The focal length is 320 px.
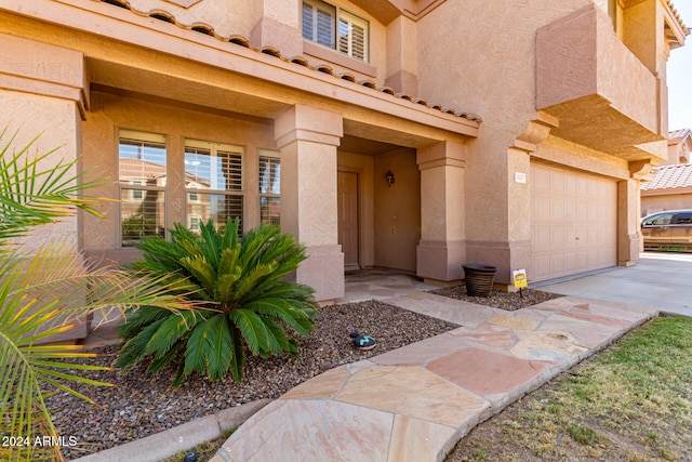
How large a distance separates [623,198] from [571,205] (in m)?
3.08

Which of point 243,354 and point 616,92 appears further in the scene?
point 616,92

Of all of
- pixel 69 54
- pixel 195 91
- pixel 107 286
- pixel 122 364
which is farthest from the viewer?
pixel 195 91

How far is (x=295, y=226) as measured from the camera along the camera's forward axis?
428 cm

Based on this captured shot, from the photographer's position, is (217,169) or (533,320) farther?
(217,169)

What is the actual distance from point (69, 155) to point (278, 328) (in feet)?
8.44

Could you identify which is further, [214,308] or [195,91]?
[195,91]

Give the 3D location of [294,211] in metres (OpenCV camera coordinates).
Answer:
(-0.70, -0.26, 4.30)

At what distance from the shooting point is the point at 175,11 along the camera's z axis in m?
4.65

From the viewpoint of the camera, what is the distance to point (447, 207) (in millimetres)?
5852

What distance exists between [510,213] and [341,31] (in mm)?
4987

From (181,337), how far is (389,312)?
2659mm

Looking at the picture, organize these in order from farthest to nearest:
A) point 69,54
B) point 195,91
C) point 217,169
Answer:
point 217,169, point 195,91, point 69,54

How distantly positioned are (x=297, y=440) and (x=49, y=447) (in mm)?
1277

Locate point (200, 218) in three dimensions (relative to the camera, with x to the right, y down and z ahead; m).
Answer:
(-2.41, -0.22, 5.26)

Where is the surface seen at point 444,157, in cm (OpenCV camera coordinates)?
(180, -133, 575)

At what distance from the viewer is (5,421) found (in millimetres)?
1299

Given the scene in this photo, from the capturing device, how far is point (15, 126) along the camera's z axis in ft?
9.16

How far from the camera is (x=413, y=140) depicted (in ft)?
18.7

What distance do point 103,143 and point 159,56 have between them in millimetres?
1892

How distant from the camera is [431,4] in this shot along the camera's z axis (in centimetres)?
660

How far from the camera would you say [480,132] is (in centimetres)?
578

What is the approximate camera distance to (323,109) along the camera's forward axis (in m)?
4.38
